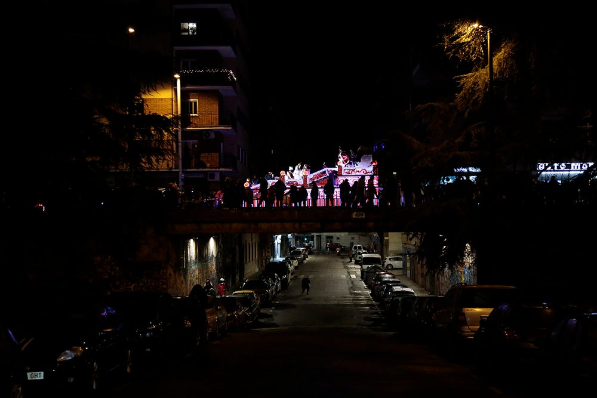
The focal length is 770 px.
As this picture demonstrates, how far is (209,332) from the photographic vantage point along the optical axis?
22781 mm

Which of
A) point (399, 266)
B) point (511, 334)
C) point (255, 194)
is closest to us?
point (511, 334)

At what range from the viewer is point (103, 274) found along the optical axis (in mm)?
32000

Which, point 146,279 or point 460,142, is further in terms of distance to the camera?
point 146,279

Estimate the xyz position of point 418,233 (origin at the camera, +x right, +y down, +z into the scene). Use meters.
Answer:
(4.46, 1.29, 28.52)

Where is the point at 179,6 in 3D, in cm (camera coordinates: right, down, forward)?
(-765, -1238, 4916)

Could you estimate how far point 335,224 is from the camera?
32.7 metres

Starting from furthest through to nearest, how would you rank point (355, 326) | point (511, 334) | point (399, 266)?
point (399, 266) > point (355, 326) > point (511, 334)

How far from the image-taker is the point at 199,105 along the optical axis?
49.0 meters

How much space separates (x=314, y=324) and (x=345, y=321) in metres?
2.09

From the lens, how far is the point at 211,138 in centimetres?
4891

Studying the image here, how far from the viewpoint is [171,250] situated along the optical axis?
110ft

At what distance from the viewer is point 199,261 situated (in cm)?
4072

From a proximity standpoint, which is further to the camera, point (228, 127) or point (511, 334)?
point (228, 127)

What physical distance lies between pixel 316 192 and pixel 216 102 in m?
16.7

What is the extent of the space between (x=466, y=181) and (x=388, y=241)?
51.1 m

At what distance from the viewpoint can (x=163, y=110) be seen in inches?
1775

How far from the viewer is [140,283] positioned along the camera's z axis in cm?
3291

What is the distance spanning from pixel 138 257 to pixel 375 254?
33.6 metres

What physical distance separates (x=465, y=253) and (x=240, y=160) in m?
31.6

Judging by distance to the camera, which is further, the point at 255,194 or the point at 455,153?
the point at 255,194

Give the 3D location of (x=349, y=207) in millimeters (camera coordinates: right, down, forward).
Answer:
(2171, 381, 32562)

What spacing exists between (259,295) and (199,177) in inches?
447
